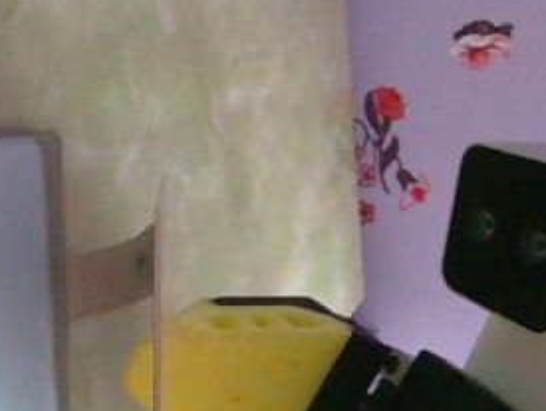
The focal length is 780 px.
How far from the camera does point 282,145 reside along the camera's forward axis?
466mm

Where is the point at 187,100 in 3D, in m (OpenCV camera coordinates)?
(-0.038, -0.046, 0.339)

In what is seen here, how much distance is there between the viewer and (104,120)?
272 millimetres

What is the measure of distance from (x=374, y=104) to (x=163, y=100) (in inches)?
14.75

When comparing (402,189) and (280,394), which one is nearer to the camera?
(280,394)

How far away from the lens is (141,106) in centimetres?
29.9

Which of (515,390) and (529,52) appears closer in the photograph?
(515,390)

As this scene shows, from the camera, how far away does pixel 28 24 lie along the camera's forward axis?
230mm

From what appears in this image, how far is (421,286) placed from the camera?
68.6 cm

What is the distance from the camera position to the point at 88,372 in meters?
0.258

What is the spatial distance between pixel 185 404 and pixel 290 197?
0.930ft

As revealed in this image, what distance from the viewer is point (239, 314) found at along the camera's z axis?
0.709 feet

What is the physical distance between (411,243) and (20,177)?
0.507m

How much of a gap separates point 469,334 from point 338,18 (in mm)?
284

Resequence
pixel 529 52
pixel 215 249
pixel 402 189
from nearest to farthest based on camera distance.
pixel 215 249 → pixel 529 52 → pixel 402 189

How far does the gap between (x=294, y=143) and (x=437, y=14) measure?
8.76 inches

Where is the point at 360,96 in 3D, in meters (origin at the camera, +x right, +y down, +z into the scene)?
(0.070, -0.091, 0.671)

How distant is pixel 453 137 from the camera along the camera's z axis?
2.150 feet

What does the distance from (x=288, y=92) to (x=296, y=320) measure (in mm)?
273

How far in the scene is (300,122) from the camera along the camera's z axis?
0.497 metres

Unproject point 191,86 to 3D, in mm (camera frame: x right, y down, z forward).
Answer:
(-36, -53, 344)

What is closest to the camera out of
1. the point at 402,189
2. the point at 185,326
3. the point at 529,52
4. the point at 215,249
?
the point at 185,326

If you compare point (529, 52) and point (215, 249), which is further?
point (529, 52)
